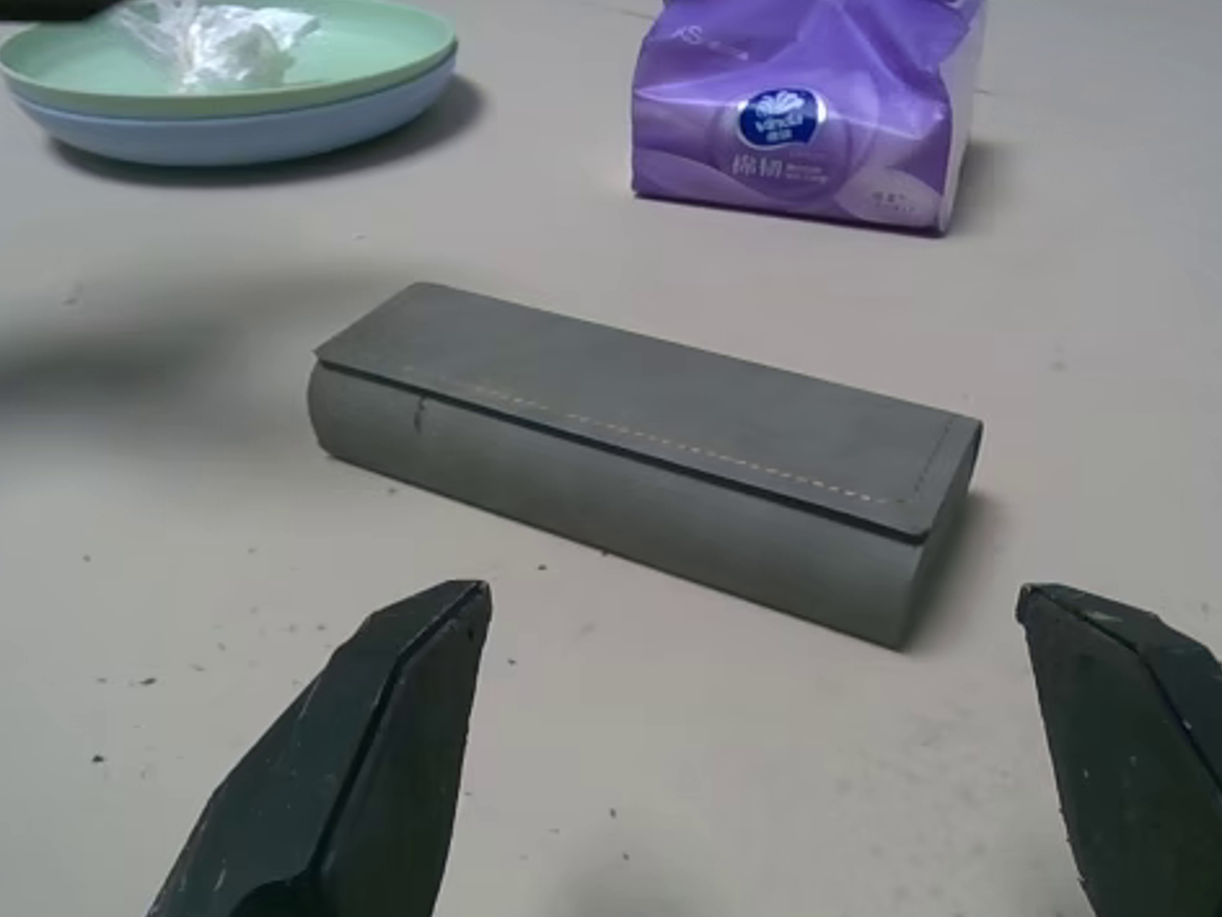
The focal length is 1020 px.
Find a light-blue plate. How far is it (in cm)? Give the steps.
Location: (146, 141)
Endpoints: (53, 136), (432, 102)
Size in pixels = sqrt((432 - 53)^2 + (136 - 102)^2) = 381 px
Physical size ≈ 14.7 cm
Distance from the camera = focal length * physical size / size in pixels = 1020 * 14.7 / 381 = 39.4 cm
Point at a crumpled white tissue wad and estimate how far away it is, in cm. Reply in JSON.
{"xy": [216, 34], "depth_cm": 39.9}
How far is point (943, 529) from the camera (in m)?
0.21
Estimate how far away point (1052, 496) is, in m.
0.24
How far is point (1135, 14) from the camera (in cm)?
62.2
